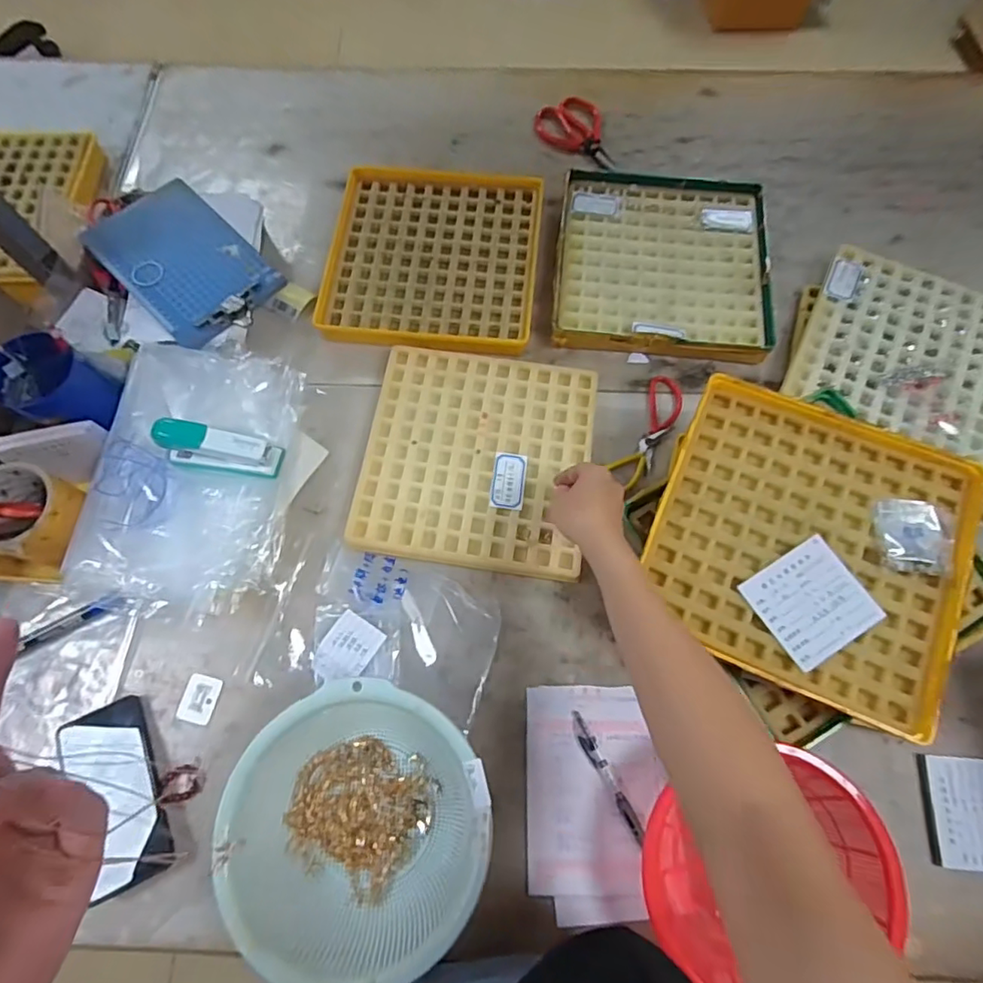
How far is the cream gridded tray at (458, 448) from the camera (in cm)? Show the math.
Opposite edges: (370, 427), (591, 458)
True size ≈ 25.9 cm
Size in pixels = √((591 − 370)² + (458 − 427)²) = 223 px
Focal length ≈ 560 px
Depth = focal length × true size ÷ size in pixels = 560 × 25.9 ÷ 223 = 65.0 cm
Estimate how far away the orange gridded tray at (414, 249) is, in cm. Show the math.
Opposite edges: (326, 260), (538, 260)
True size ≈ 28.7 cm
Size in pixels = 538 − 326 = 212 px
Depth = focal length × true size ÷ size in pixels = 560 × 28.7 ÷ 212 = 75.8 cm
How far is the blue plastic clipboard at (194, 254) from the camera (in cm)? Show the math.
Opposite edges: (125, 206), (236, 320)
True size ≈ 20.0 cm
Size in pixels = √((236 − 125)² + (320 − 206)²) = 159 px
Depth = focal length × true size ÷ size in pixels = 560 × 20.0 ÷ 159 = 70.4 cm
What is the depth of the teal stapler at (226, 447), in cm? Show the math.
Opposite edges: (150, 435), (281, 463)
True size ≈ 14.3 cm
Size in pixels = √((281 − 150)² + (463 − 435)²) = 134 px
Depth = focal length × true size ÷ size in pixels = 560 × 14.3 ÷ 134 = 59.8 cm
